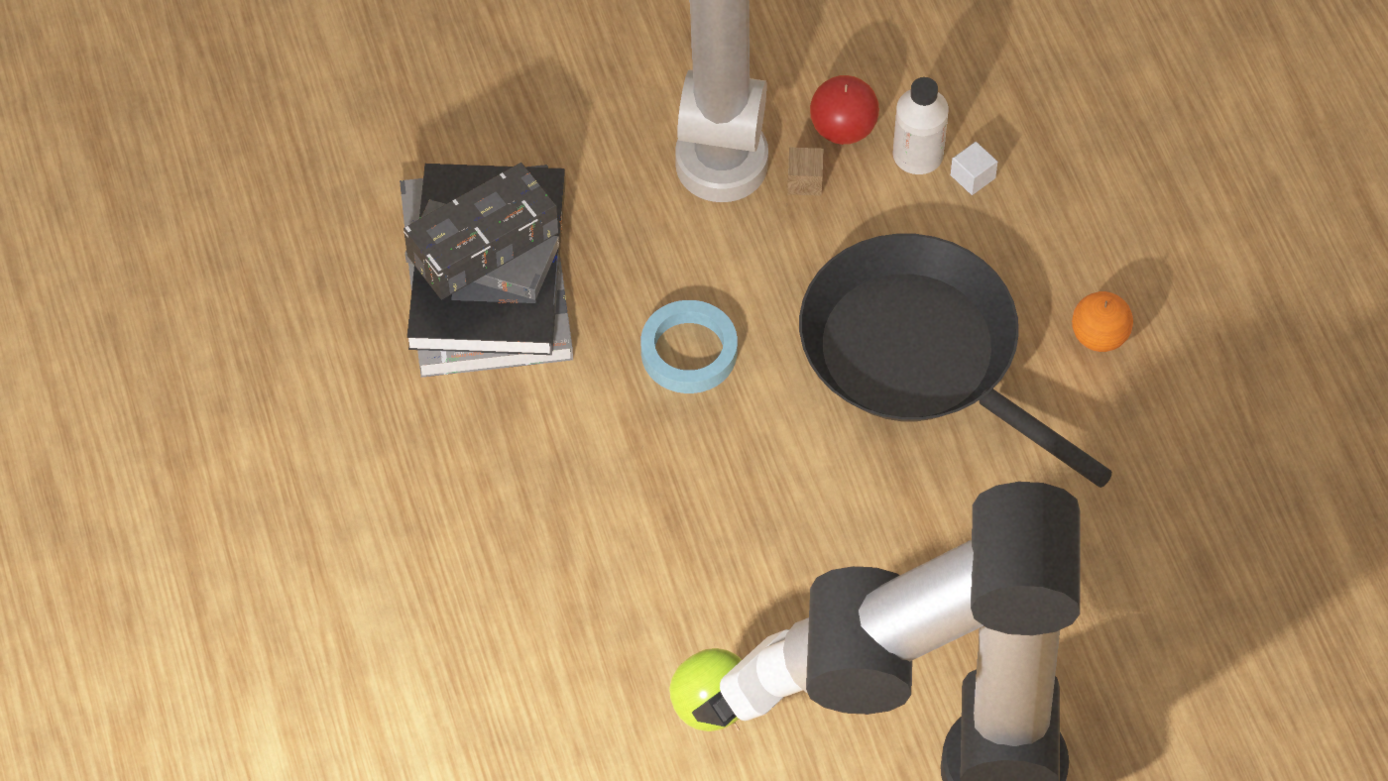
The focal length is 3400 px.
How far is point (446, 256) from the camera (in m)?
3.653
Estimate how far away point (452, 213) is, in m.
3.682
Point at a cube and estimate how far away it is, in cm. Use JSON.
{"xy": [974, 167], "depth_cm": 382.4}
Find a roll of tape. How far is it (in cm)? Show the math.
Position in the image: (694, 377)
Edge pixels: (640, 346), (737, 346)
Apparent size = 737 − 640 = 97 px
Actual size ≈ 10.5 cm
Distance = focal length × actual size / apparent size = 3400 × 10.5 / 97 = 368.0 cm
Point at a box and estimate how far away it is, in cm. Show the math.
Position in the image: (481, 230)
Edge pixels: (416, 267), (546, 193)
Apparent size = √((546 − 416)² + (267 − 193)²) = 150 px
Actual size ≈ 16.3 cm
Distance = focal length × actual size / apparent size = 3400 × 16.3 / 150 = 369.5 cm
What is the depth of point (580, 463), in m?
3.670
